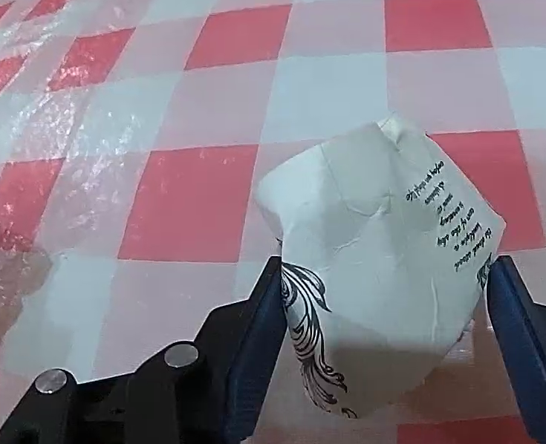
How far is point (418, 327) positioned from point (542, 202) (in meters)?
0.086

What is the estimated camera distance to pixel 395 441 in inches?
4.87

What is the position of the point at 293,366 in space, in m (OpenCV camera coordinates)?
(0.005, 0.047, 0.145)

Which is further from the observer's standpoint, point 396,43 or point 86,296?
point 396,43

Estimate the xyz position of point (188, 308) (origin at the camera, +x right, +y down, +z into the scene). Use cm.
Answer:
(-3.2, 3.2, 16.6)

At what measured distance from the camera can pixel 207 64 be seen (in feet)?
0.791

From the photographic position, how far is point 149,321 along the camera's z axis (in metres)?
0.167

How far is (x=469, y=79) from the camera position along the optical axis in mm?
189

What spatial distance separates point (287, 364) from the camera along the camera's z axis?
146mm

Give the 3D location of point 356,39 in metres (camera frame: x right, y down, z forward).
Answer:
(0.041, -0.095, 0.222)

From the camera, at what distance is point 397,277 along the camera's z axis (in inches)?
4.00

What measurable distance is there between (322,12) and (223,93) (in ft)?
0.260

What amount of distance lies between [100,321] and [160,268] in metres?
0.034

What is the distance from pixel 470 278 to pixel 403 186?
3.0cm

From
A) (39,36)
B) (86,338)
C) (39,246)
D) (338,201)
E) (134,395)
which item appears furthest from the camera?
(39,36)

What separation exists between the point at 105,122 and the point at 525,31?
23.3 centimetres

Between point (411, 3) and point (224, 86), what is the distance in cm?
11.7

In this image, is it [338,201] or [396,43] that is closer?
[338,201]

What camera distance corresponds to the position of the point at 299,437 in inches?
5.20

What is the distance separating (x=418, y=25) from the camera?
218mm

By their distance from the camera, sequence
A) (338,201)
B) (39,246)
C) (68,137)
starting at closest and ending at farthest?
(338,201), (39,246), (68,137)

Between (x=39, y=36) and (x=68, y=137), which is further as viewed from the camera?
(x=39, y=36)

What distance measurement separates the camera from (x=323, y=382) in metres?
0.108
